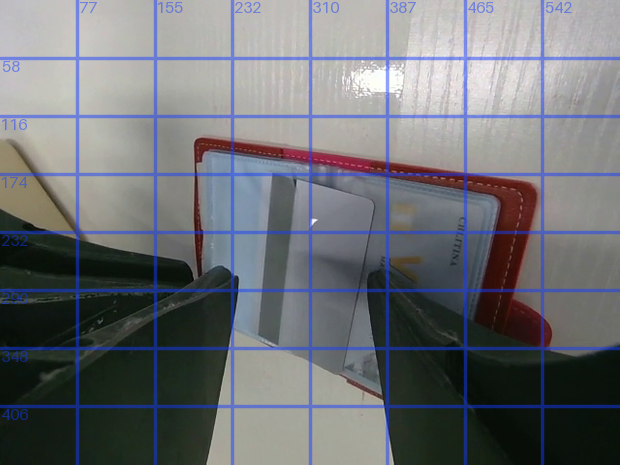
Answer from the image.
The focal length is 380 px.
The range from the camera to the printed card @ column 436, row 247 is 140 mm.
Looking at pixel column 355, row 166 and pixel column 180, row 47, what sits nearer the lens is pixel column 355, row 166.
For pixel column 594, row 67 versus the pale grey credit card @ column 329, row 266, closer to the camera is pixel column 594, row 67.
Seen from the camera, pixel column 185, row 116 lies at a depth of 198 mm.
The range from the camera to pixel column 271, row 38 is 160 mm.
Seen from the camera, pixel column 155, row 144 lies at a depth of 217 mm.
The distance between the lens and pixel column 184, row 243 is 225 mm.
